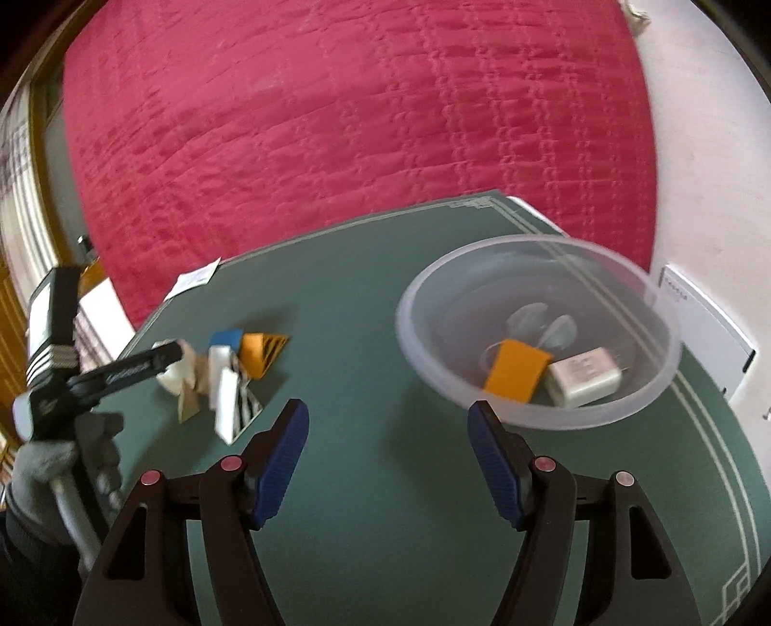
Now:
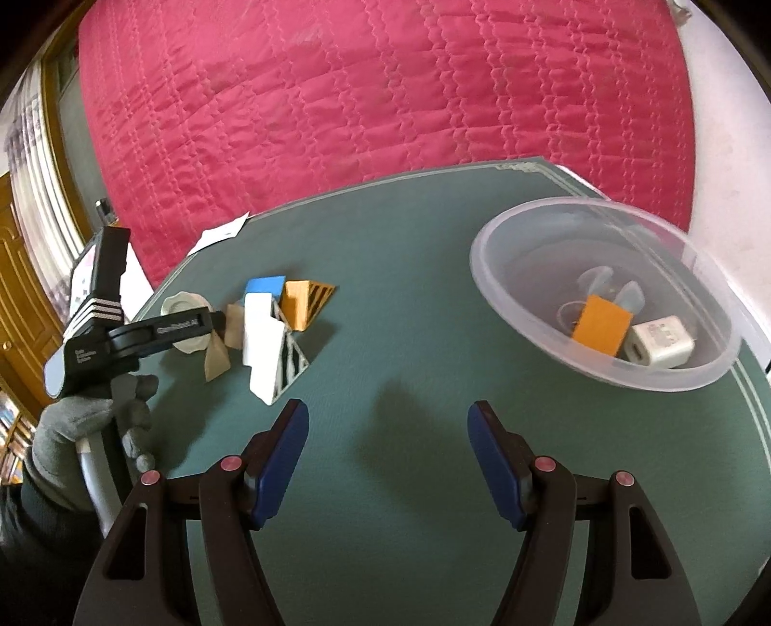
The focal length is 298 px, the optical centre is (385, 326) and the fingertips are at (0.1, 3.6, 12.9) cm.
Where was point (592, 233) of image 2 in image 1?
[526, 270]
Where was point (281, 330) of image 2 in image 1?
[235, 380]
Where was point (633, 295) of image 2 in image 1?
[564, 329]
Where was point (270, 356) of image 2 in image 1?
[228, 403]
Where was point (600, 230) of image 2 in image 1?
[534, 266]
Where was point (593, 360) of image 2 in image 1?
[504, 408]
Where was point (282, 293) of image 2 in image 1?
[240, 345]
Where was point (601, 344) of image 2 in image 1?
[513, 391]
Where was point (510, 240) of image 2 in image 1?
[439, 288]
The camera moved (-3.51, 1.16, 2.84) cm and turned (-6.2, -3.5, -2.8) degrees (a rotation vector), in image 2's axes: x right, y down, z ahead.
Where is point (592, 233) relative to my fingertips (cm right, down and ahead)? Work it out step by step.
Same point in image 1: (526, 270)
Lens distortion: too large to triangulate
Estimated depth ≈ 22.7 cm
Right of the camera ≈ 20.0 cm
Down from the camera ≈ -8.9 cm
Offset = (right, down, depth) − fingertips = (20.0, -8.9, 22.7) − (0.1, 3.6, 12.9) = (19.9, -12.5, 9.8) cm
Between the fingers? no
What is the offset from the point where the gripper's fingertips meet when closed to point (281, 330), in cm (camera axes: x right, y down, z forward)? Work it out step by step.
Same point in image 1: (235, 380)
Lens distortion: too large to triangulate
Estimated depth ≈ 18.1 cm
Right of the camera ≈ -6.6 cm
Down from the camera ≈ 0.3 cm
Offset = (right, down, depth) − fingertips = (-6.6, 0.3, 18.1) − (0.1, 3.6, 12.9) = (-6.7, -3.3, 5.2) cm
Between the fingers? no
